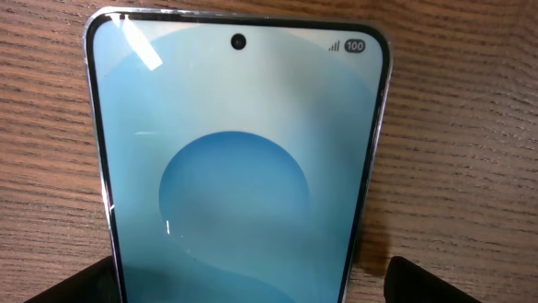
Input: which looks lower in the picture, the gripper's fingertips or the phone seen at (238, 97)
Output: the gripper's fingertips
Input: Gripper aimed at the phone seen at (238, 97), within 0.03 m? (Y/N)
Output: N
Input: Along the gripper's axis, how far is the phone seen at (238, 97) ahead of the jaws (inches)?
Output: 0.2
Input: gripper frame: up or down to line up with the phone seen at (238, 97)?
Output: up
